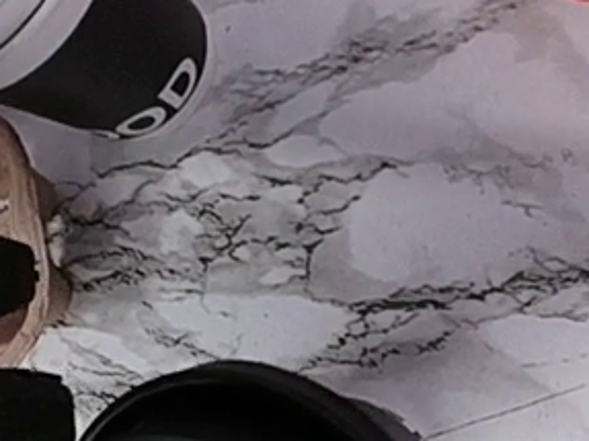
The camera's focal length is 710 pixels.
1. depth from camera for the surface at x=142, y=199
roughly 28.0 centimetres
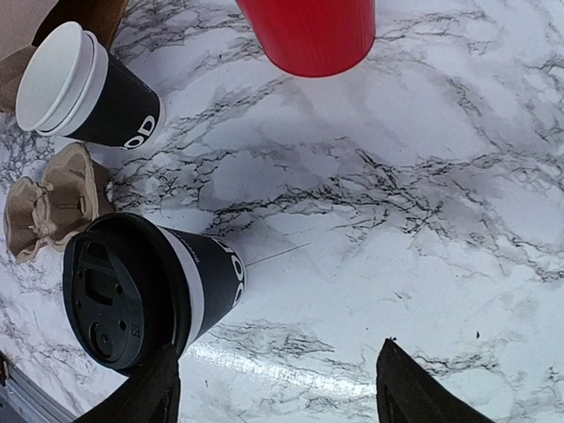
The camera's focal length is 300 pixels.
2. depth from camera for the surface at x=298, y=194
roughly 23.6 centimetres
